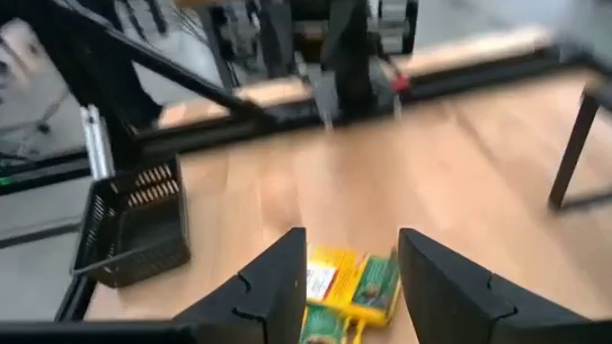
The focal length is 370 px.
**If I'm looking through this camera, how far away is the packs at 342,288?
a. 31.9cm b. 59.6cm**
a.

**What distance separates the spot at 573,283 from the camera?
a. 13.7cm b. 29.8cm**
b.

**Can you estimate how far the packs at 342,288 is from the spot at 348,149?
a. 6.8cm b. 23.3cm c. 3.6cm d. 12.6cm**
b.

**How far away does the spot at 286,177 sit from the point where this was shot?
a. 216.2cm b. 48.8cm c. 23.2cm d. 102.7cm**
b.

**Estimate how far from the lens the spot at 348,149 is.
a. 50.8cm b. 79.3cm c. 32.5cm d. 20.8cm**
a.

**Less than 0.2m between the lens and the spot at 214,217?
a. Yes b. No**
b.

